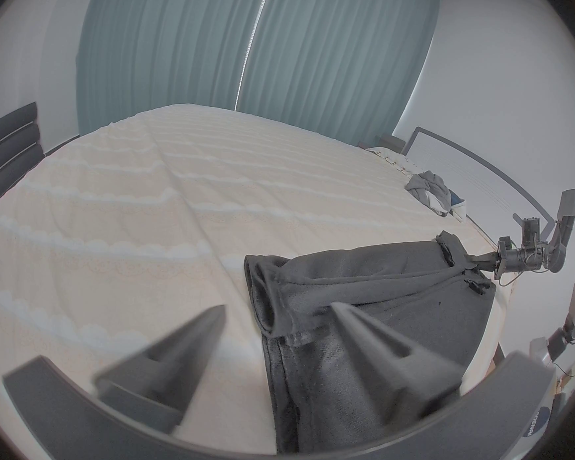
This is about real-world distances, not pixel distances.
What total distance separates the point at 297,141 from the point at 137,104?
1501 mm

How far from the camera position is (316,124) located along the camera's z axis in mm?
1454

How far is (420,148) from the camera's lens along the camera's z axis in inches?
51.31

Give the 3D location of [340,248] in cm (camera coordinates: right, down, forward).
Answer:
(6.6, 2.3, 21.0)

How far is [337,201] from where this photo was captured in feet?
1.023

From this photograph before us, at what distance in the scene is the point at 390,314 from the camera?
15.5cm

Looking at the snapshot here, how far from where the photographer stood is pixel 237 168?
0.922 ft

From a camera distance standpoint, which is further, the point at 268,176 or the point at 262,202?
the point at 268,176

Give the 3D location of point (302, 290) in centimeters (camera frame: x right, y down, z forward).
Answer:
(1.1, 4.6, 12.8)

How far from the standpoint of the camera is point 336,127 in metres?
1.510

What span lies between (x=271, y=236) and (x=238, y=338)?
10.5 cm

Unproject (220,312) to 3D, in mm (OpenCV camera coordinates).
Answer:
(-41, 52, 98)

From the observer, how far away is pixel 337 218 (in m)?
0.262

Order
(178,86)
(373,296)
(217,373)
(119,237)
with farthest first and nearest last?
(178,86)
(373,296)
(119,237)
(217,373)

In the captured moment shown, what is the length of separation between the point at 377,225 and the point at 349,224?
0.249 feet

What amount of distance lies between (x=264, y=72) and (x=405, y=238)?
1.533m

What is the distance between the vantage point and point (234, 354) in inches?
3.50

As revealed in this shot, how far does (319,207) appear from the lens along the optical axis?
10.64 inches

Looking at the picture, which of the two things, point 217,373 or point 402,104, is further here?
point 402,104

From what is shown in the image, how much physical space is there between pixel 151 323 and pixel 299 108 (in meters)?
1.692

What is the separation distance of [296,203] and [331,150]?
60.1 centimetres

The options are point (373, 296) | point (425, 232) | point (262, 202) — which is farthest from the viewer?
point (425, 232)

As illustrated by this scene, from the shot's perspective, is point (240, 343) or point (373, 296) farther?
point (373, 296)
